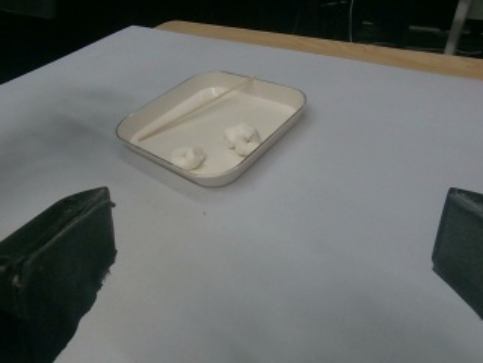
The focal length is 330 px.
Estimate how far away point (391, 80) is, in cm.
35.2
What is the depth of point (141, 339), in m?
0.185
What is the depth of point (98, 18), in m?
0.869
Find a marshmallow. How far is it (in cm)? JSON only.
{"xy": [240, 138], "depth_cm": 28.5}
